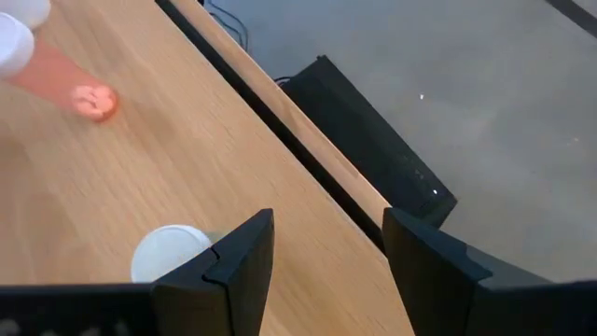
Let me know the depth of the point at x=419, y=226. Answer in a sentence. As far as I can tell, the point at x=419, y=226 is 8.8 cm from the camera.
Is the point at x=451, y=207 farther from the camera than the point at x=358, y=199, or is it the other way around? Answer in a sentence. In this photo, of the point at x=451, y=207 and the point at x=358, y=199, the more distant one is the point at x=451, y=207.
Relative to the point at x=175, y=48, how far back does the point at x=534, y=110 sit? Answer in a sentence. The front-to-back separation from the point at x=175, y=48 back to the point at x=534, y=110 is 95.8 cm.
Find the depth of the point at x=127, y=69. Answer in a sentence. The z-distance from the camera to the point at x=127, y=69 is 18.2 cm.
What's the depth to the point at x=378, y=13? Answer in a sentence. The estimated depth of the point at x=378, y=13 from the camera is 126.9 cm.
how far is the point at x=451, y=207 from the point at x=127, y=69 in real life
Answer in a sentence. The distance of the point at x=127, y=69 from the point at x=451, y=207 is about 65.3 cm.
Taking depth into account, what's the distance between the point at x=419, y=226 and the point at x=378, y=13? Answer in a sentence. The vector from the point at x=419, y=226 to the point at x=378, y=13 has a length of 138.6 cm.
